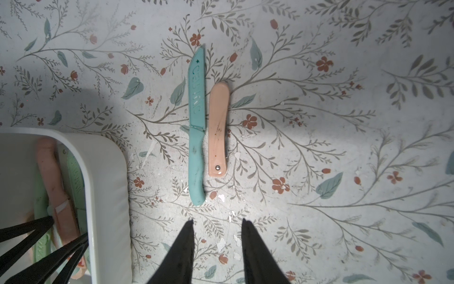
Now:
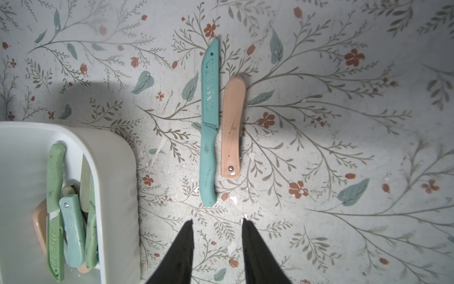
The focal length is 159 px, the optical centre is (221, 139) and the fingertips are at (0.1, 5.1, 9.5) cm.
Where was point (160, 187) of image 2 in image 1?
[151, 189]
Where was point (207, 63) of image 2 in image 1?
[193, 70]
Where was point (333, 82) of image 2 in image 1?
[307, 86]
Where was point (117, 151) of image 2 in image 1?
[108, 154]
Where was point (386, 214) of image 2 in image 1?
[358, 204]
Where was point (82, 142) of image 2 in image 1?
[73, 146]
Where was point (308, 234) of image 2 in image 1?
[291, 227]
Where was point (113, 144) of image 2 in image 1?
[104, 148]
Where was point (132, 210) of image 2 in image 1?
[123, 213]
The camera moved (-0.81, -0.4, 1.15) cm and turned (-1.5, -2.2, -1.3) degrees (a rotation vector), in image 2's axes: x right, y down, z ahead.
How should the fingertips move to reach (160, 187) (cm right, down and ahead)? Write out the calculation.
Match in image 1: (151, 189)
Lens distortion: small
With the camera's turn undone = (151, 189) rotated by (1.5, 2.2, 1.3) degrees = (158, 182)
Disparity in y = 182 - 187 = -5 px, too small to triangulate
Depth ≈ 20.6 cm
Right of the camera ≈ -7.8 cm
Down from the camera ≈ 5.8 cm
Offset = (right, down, depth) - fingertips = (-7.8, 5.8, 20.6) - (0.1, 5.1, 9.5) = (-7.9, 0.7, 11.1) cm
Would closing now pinch that exact spot? no
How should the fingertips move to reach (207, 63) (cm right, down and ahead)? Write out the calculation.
Match in image 1: (193, 70)
Lens distortion: small
With the camera's turn undone = (193, 70) rotated by (1.5, 2.2, 1.3) degrees = (201, 65)
Disparity in x = 201 - 207 = -6 px, too small to triangulate
Depth ≈ 17.1 cm
Right of the camera ≈ -1.5 cm
Down from the camera ≈ -7.6 cm
Offset = (right, down, depth) - fingertips = (-1.5, -7.6, 17.1) - (0.1, 5.1, 9.5) = (-1.6, -12.7, 7.6) cm
Would closing now pinch that exact spot? no
